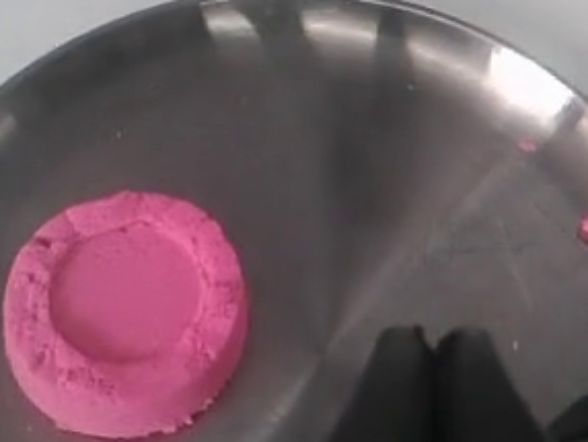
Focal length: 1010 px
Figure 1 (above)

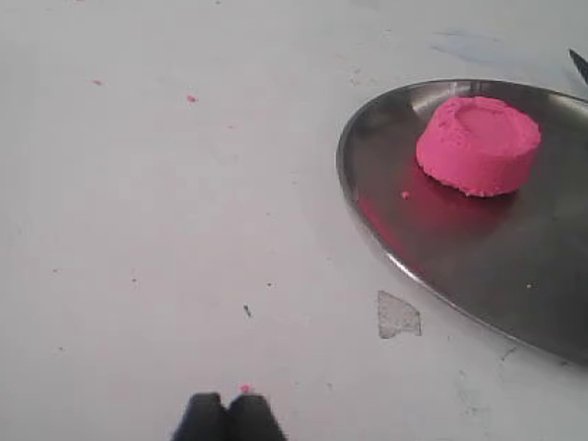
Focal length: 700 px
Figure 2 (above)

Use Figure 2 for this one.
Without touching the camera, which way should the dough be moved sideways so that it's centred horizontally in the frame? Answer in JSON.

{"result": "left"}

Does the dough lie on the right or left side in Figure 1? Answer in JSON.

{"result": "left"}

